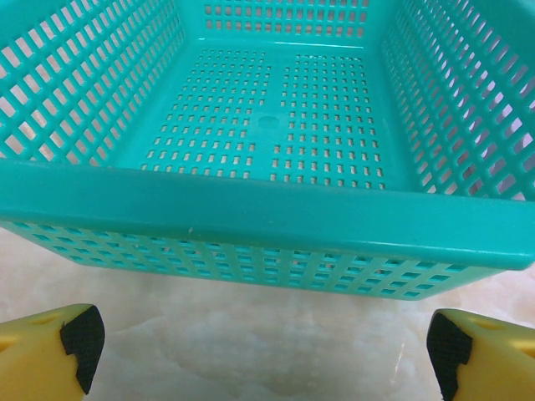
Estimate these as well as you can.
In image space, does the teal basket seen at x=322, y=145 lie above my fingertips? yes
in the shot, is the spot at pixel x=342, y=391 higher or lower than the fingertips lower
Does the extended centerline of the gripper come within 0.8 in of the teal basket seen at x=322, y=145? no
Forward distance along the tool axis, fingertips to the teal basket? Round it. 7 in
